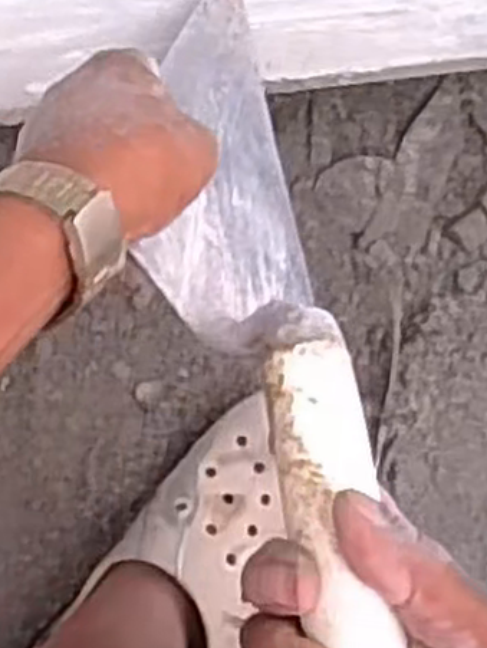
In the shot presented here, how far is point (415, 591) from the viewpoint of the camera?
0.323 metres

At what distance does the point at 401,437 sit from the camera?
73.8 cm

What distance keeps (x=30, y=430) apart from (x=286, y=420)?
1.243 ft

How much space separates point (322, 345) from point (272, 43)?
20.8 cm

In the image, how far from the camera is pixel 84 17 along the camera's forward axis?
50.5 centimetres

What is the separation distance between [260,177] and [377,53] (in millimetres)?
99

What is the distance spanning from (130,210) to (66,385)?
0.369 m

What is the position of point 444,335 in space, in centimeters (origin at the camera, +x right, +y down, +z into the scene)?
(13.6, 0.7, 75.2)

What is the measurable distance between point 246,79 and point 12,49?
113mm

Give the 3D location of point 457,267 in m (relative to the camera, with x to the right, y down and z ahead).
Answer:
(0.146, -0.040, 0.757)

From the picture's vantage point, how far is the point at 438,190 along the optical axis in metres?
0.756

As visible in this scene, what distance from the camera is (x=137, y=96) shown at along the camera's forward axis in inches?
15.08

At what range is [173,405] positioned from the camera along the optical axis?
0.725 m

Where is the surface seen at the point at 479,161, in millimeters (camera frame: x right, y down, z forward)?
(163, -114, 761)

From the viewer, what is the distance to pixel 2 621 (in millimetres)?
706

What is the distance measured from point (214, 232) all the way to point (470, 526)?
1.224 ft

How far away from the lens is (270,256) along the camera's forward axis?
487mm

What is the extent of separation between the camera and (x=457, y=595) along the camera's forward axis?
32.2 centimetres
